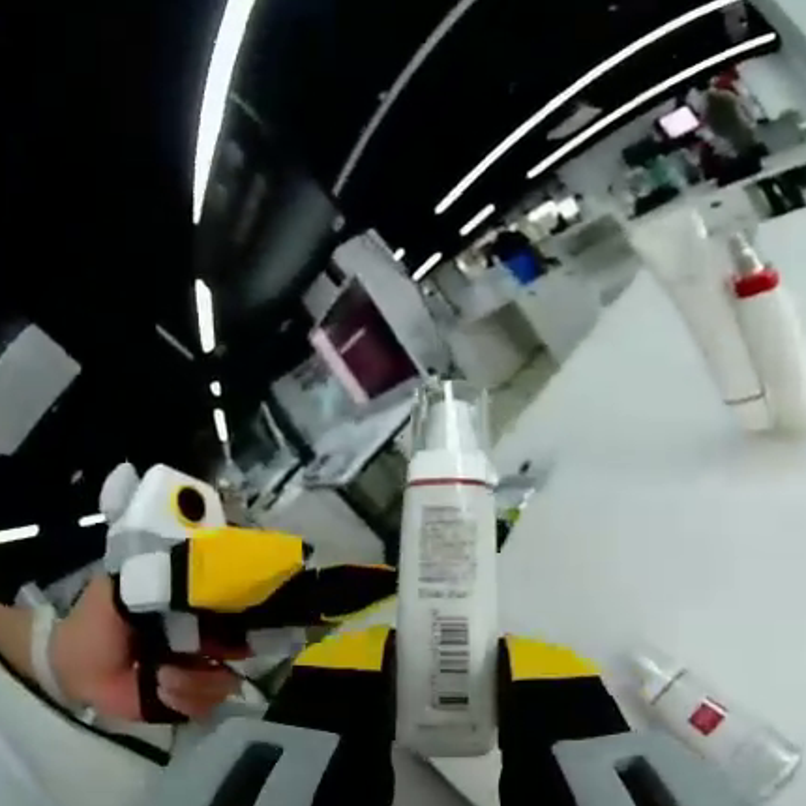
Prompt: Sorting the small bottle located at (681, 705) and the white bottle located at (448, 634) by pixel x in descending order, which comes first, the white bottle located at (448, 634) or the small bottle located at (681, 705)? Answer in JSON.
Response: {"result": "the small bottle"}

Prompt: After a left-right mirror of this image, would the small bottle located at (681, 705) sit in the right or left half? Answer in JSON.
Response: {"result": "left"}

